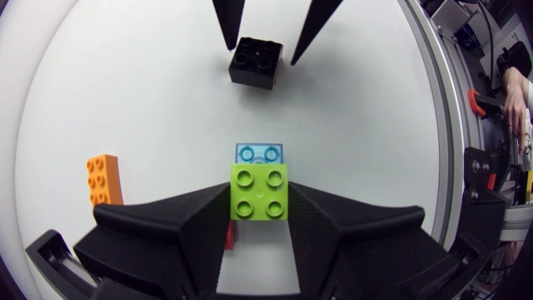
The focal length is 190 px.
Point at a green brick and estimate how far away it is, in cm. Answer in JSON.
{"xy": [259, 192], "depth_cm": 10.3}
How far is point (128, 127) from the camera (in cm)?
15.6
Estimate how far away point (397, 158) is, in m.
0.140
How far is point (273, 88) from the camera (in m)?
0.158
